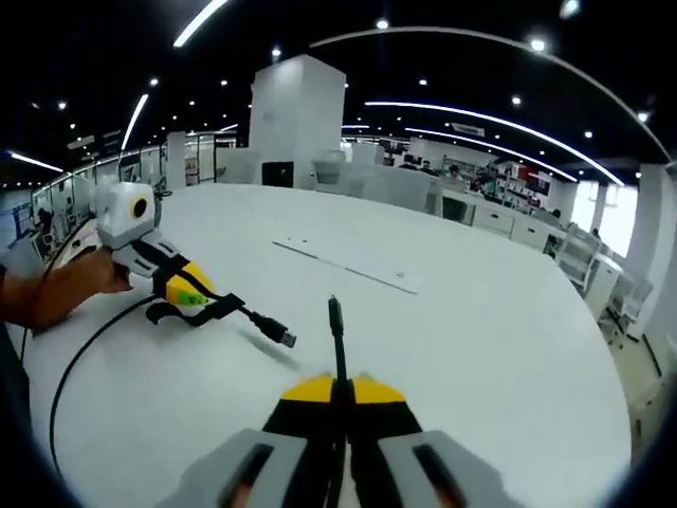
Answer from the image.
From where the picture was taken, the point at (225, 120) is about 438.4 centimetres away.
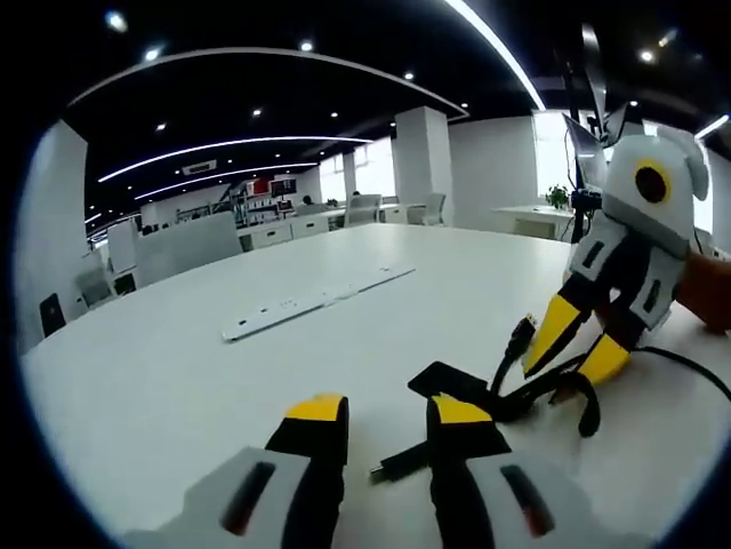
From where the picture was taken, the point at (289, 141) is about 482.2 centimetres away.
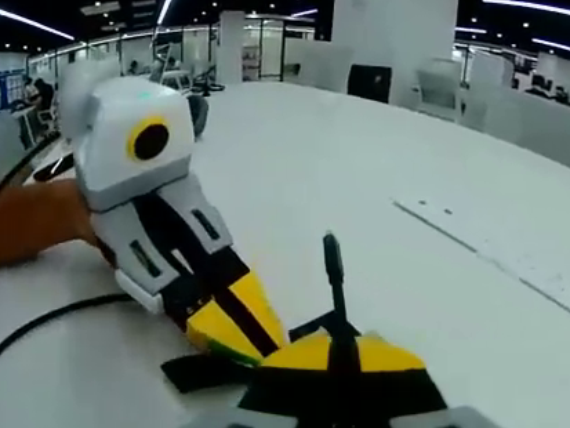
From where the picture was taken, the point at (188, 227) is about 17.8 centimetres away.
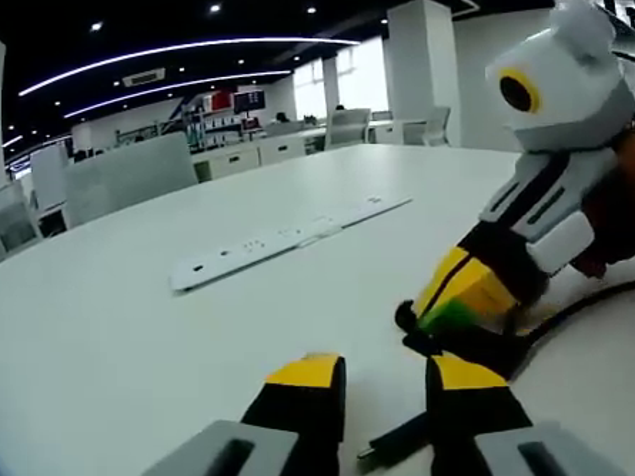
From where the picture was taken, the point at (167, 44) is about 364.2 centimetres away.
